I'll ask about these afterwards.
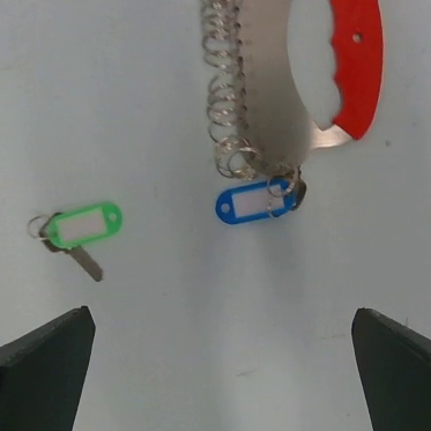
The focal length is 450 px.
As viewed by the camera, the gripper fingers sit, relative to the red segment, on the left.
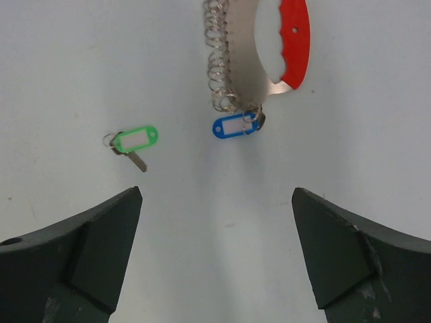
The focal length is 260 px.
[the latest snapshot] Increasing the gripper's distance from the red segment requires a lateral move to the left.
